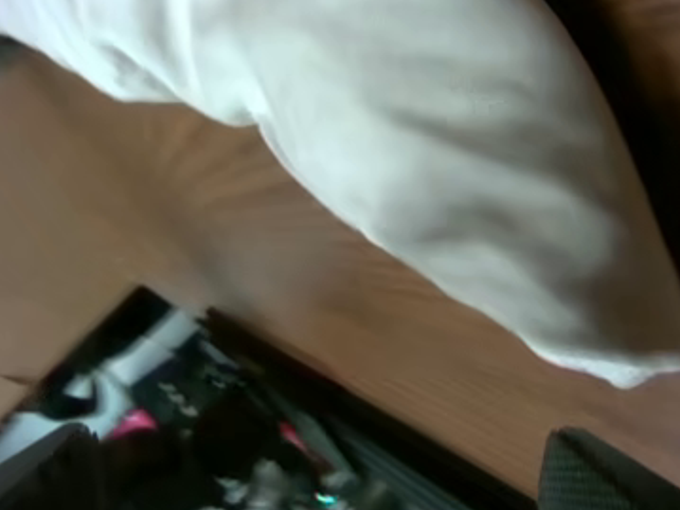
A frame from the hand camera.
> Estimate how far the spot at (470,332) lies from the spot at (169,425) in the physical scene. (in centimeters)
30.2cm
> Please tell me the depth of the spot at (466,351) as seen from the camera. (in centimeters)
22.0cm
> Measure how far the spot at (175,200) and the spot at (461,454) are from each other. (in centimeters)
22.9cm
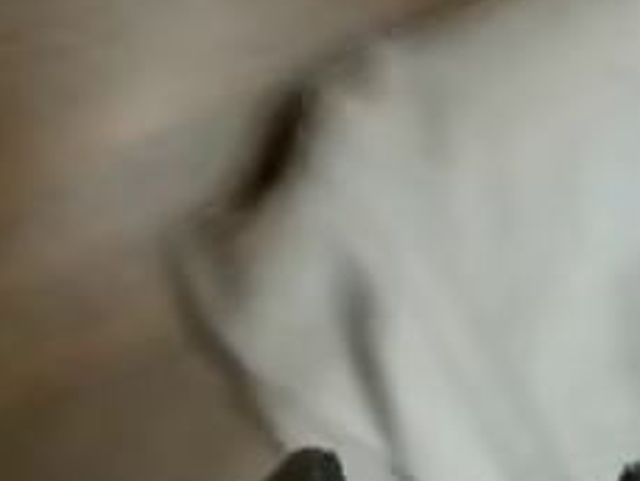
> Estimate how far the spot at (526,409) lies from the spot at (12,236) in the physical scene. (in centimeters)
12.1cm
> Please tell me the depth of the spot at (12,236) as seen from the camera. (in centimeters)
18.6cm
> Measure how far the spot at (40,364) and the spot at (613,476) are from each other. (in centimeters)
14.0cm
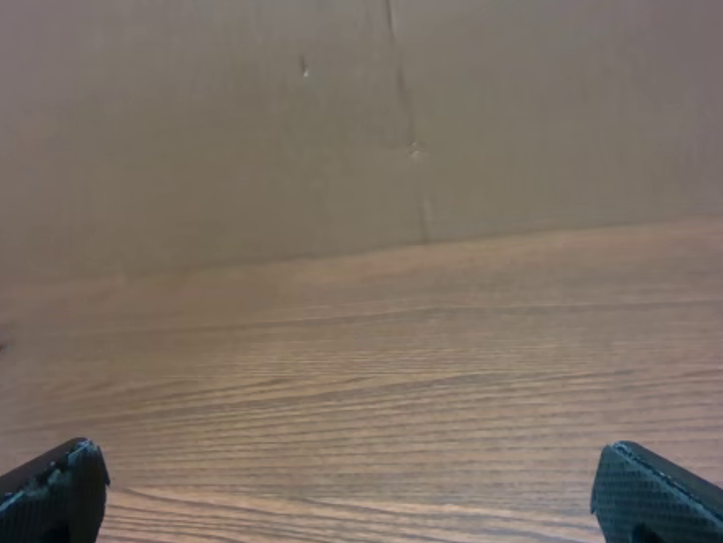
> Estimate how far the spot at (611,116) lies from the spot at (439,433) in the physical scene. (in centimeters)
36.9cm
> Please tell me the depth of the spot at (431,465) as seen from the camera. (in centimeters)
33.0cm
> Measure how far the spot at (431,465) and the spot at (434,467) are from each other. (in centimeters)
0.3cm
